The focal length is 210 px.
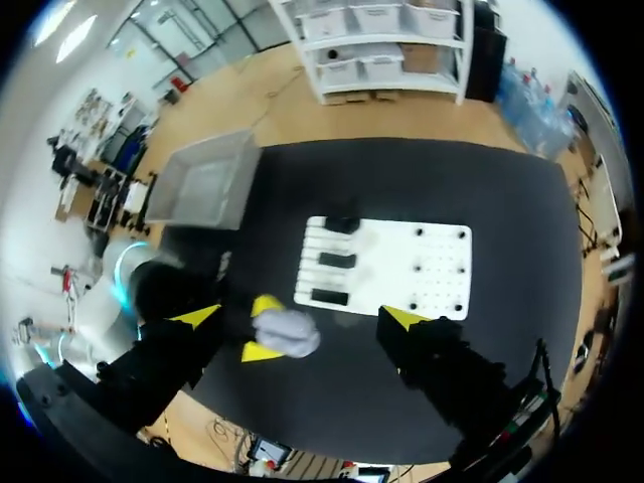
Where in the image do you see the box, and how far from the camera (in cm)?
[202, 185], 55.3 cm

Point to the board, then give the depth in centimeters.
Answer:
(403, 264), 31.8 centimeters

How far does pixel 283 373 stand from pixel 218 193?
17.76 inches

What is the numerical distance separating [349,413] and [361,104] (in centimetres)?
179.4

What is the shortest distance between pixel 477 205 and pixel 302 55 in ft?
4.770

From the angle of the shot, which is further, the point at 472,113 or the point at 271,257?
the point at 472,113

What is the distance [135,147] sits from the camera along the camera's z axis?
255.0 cm

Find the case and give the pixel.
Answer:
(287, 333)

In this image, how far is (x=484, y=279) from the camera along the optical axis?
10.37 inches

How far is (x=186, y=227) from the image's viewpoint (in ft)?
1.703

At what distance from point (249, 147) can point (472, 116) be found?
1.663m

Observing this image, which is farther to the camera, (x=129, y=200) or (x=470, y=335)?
(x=129, y=200)

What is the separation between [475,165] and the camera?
1.042 feet

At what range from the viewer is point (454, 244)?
295mm

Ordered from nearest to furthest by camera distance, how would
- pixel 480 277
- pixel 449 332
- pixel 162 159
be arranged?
pixel 449 332
pixel 480 277
pixel 162 159

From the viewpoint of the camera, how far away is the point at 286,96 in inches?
68.46

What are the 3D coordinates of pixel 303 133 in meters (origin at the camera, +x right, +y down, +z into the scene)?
(-0.044, -0.777, 1.502)

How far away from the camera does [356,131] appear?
1349 mm

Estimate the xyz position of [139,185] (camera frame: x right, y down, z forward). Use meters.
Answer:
(-1.970, -0.571, 1.842)

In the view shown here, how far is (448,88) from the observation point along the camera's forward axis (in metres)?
1.034
